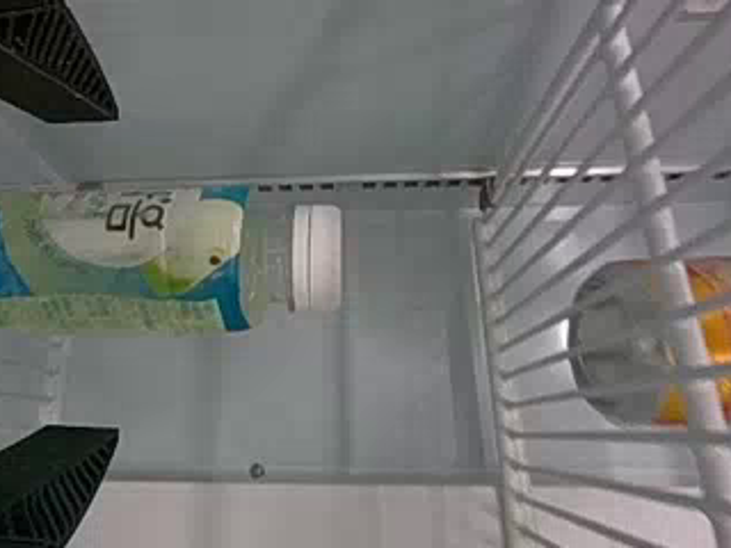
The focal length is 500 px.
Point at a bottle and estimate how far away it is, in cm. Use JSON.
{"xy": [161, 261], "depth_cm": 16.5}
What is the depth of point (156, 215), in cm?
16.7
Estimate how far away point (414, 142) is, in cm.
29.0
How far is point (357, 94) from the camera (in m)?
0.251
